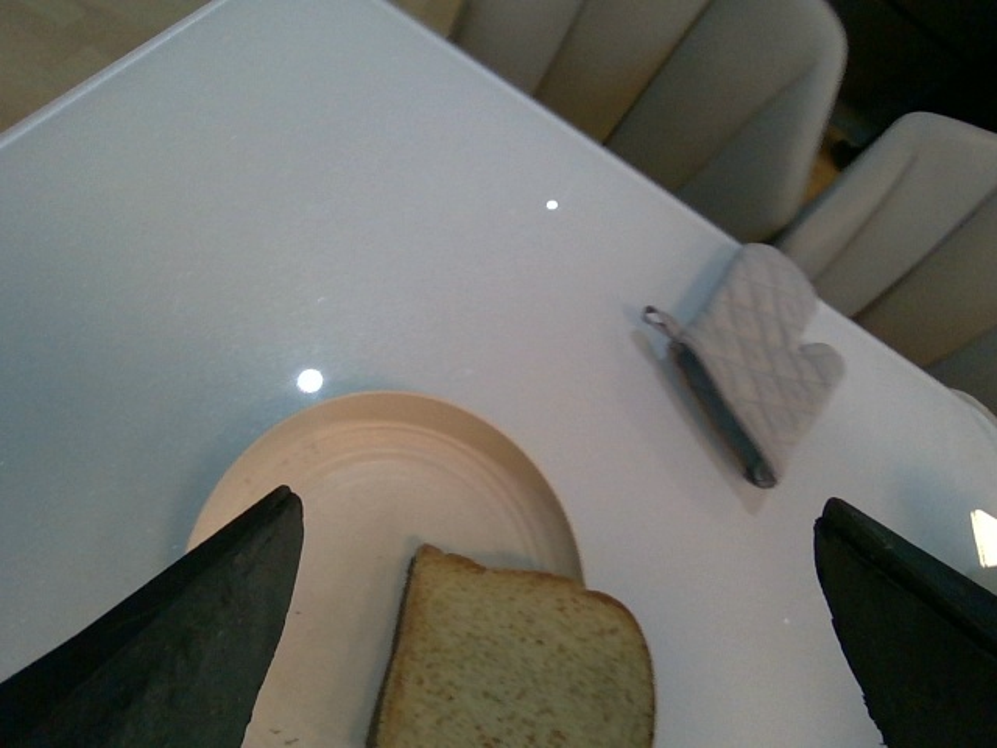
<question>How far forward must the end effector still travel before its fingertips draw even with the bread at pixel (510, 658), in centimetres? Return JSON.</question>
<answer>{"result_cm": 12.3}</answer>
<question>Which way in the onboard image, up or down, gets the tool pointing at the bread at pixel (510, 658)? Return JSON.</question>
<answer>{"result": "down"}</answer>
